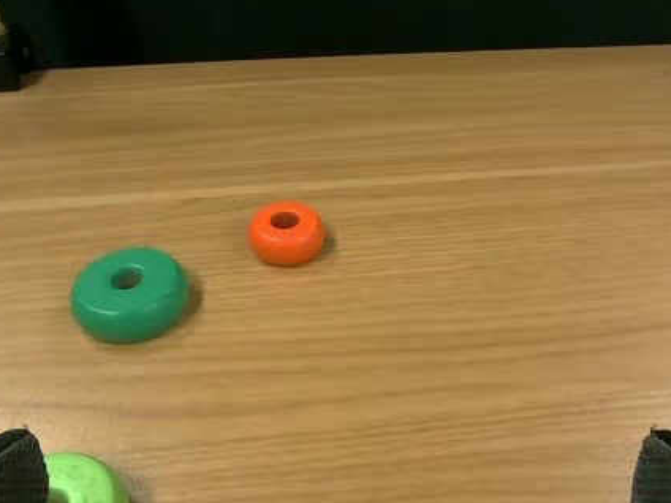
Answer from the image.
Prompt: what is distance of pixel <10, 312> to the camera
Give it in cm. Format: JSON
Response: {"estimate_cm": 32.2}

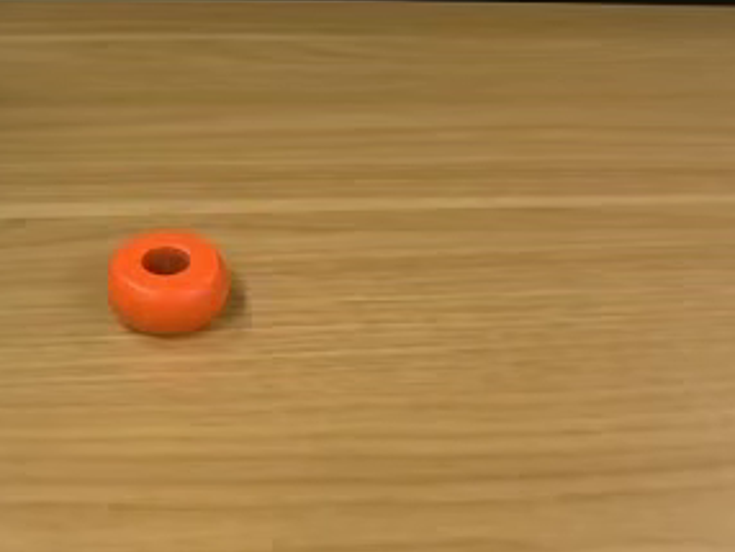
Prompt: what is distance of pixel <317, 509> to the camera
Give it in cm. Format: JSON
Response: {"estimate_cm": 29.1}

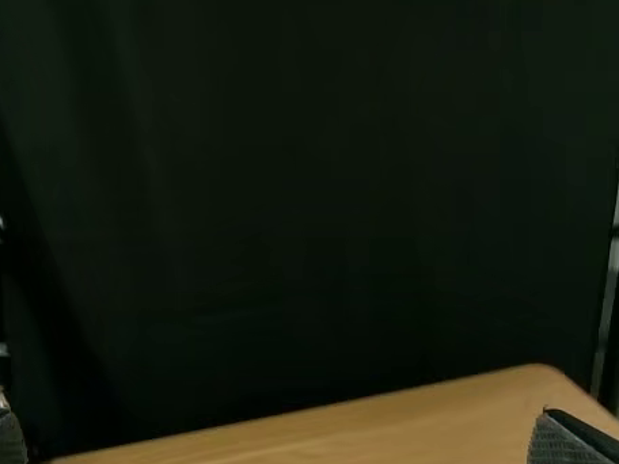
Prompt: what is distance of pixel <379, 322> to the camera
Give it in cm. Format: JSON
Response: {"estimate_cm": 79.7}

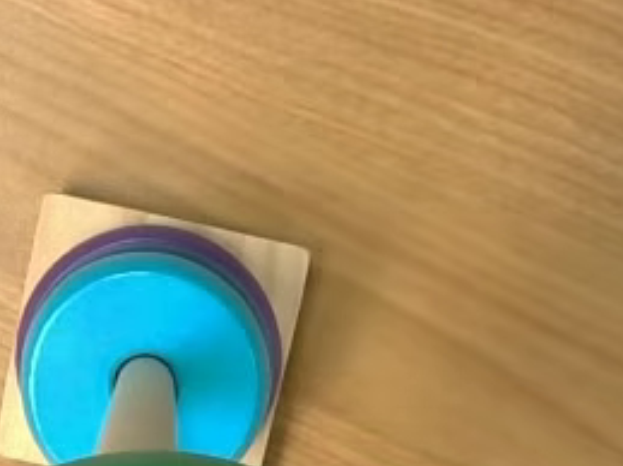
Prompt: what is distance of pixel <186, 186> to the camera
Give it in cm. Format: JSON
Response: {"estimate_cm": 30.1}

